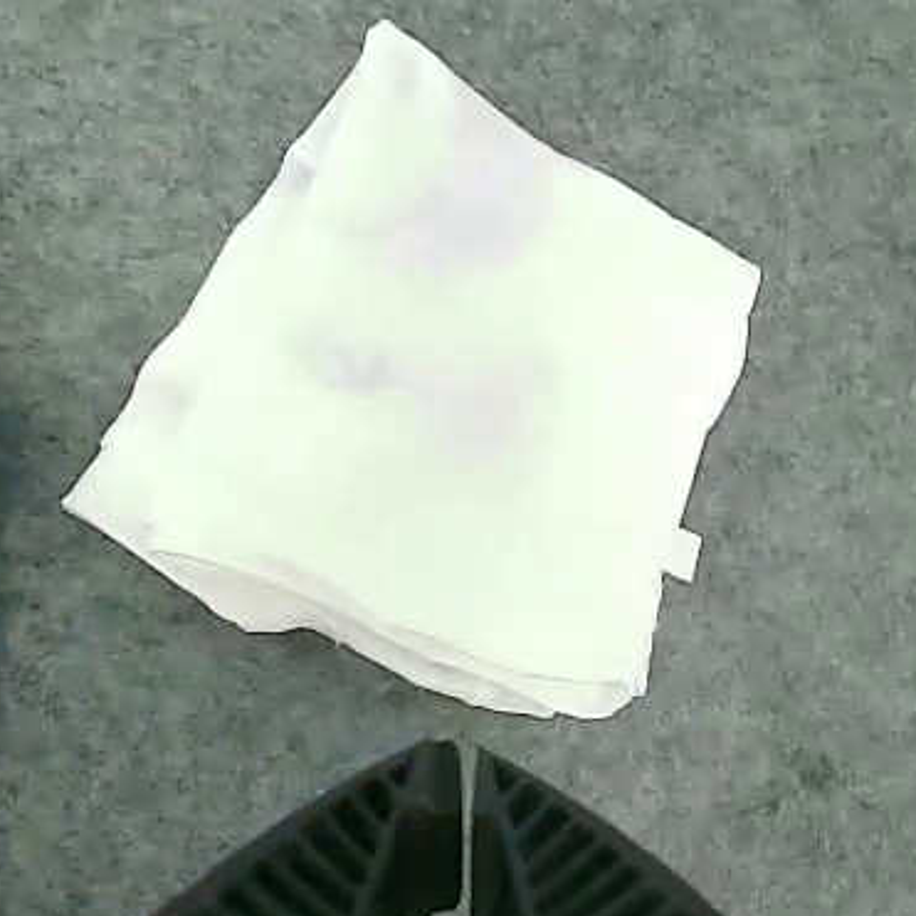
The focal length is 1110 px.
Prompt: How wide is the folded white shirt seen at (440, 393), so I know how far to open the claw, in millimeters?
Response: Around 159 millimeters, I'd say.

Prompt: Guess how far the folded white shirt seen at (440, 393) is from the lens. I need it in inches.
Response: About 12.1 inches from the camera.

